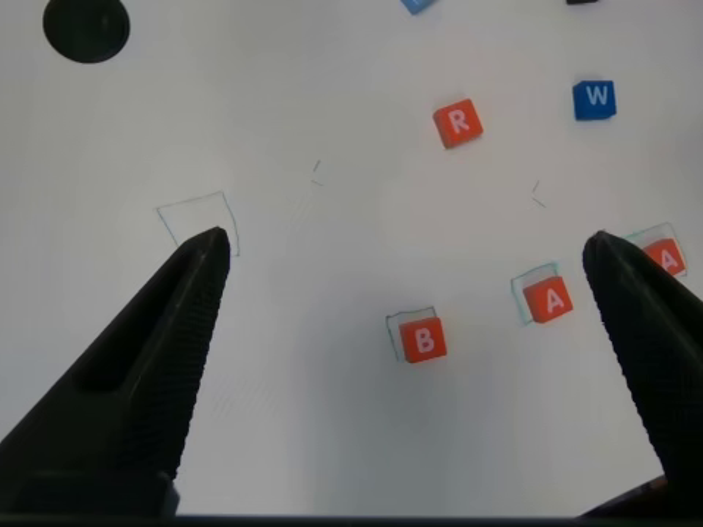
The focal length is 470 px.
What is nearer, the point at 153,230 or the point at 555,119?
the point at 153,230

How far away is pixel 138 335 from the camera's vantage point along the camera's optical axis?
92 mm

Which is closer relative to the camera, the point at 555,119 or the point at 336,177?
the point at 336,177

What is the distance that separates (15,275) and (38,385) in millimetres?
78

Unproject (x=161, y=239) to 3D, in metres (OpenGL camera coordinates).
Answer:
(-0.138, 0.018, -0.350)

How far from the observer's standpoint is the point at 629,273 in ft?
0.343

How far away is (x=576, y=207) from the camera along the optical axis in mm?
399

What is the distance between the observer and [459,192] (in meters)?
0.384

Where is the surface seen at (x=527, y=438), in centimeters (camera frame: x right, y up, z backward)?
(14.4, -14.3, -38.1)

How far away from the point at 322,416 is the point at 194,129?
0.776 ft

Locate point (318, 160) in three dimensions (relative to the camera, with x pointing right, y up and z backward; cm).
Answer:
(-2.5, 8.0, -36.9)

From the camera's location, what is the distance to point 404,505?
363 millimetres

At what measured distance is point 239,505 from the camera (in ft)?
1.137

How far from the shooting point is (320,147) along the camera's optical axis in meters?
0.370

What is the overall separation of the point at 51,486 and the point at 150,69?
355mm

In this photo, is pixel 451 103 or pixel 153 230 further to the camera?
pixel 451 103

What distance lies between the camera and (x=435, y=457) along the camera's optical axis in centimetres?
36.9

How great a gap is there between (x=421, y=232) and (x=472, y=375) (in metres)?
0.122

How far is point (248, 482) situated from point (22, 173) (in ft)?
0.899

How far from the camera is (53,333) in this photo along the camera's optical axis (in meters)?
0.336

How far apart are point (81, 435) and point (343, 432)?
309 millimetres
